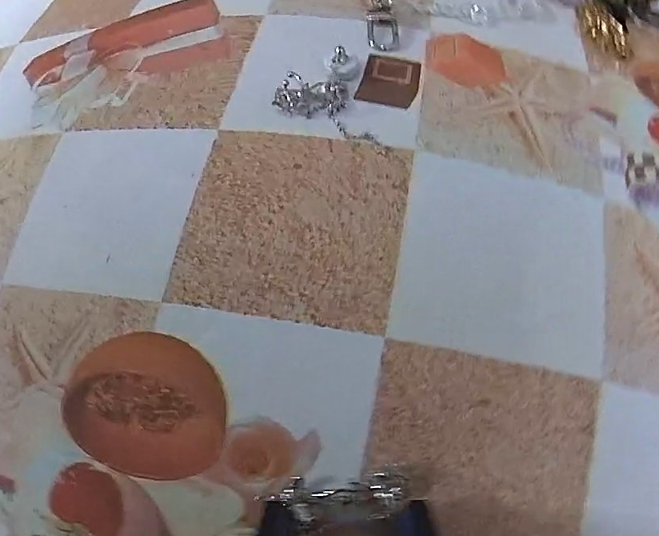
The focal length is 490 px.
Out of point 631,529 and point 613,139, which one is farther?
point 613,139

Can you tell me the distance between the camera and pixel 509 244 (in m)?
0.147

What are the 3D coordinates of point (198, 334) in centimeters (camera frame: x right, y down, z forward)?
(-3.8, 1.8, 14.0)

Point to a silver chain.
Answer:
(332, 89)

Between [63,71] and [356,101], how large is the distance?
0.134m

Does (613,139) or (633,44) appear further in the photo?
(633,44)

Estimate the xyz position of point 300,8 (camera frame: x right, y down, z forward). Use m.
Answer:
(-0.013, -0.114, 0.193)

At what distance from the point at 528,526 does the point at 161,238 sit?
0.141m

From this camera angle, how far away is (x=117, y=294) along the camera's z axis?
14.6 centimetres

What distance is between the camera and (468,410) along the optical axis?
0.129m

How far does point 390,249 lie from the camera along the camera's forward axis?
14.7 centimetres

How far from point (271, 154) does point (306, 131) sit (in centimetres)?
1.5

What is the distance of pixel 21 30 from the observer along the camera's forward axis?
21.1 cm

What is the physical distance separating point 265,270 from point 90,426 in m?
0.071

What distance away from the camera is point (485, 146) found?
162mm

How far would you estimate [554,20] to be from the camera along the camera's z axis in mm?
191

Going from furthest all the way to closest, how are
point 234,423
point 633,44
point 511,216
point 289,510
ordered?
point 633,44 → point 511,216 → point 234,423 → point 289,510

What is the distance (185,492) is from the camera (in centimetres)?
12.2
